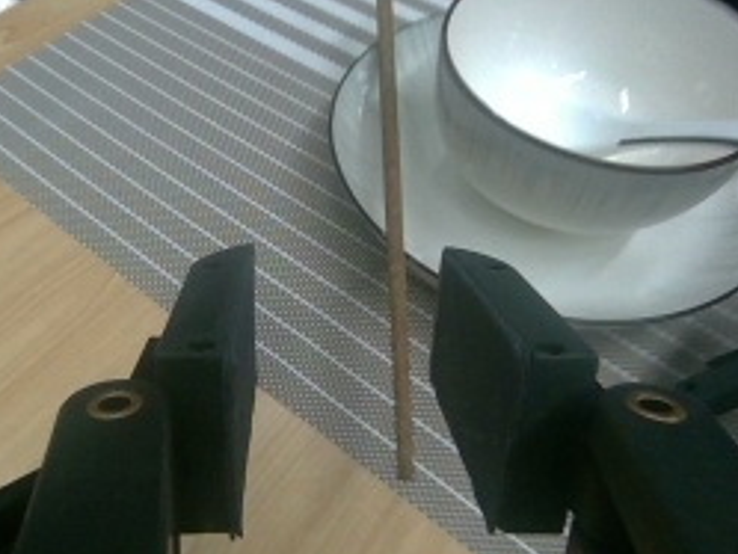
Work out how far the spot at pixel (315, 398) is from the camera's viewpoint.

roughly 8.9 inches

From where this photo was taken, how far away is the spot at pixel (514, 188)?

roughly 8.9 inches

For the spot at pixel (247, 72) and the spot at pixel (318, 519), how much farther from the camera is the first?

roughly 4.9 inches

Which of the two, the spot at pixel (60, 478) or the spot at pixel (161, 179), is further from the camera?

the spot at pixel (161, 179)

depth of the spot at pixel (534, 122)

roughly 10.8 inches

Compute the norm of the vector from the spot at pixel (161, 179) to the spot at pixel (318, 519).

roughly 6.4 inches

